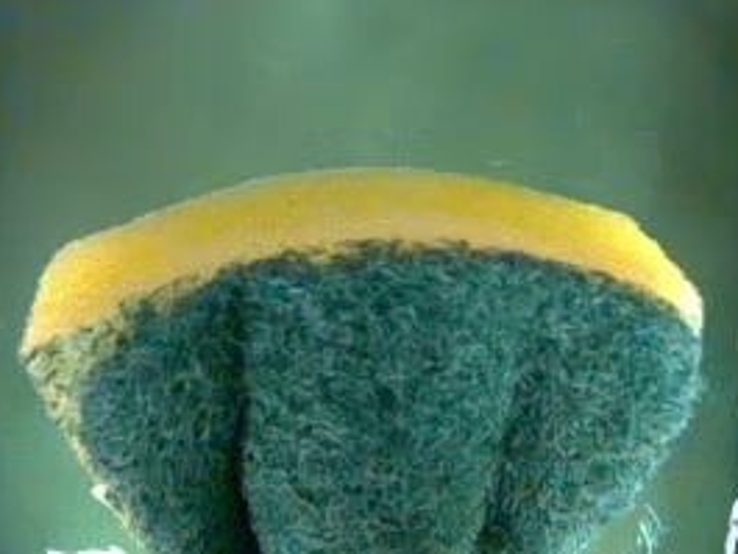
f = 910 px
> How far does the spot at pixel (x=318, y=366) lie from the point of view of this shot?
3 in.
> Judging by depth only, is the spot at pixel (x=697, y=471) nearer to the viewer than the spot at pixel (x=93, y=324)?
No.
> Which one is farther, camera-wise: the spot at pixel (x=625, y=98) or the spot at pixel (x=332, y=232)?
The spot at pixel (x=625, y=98).
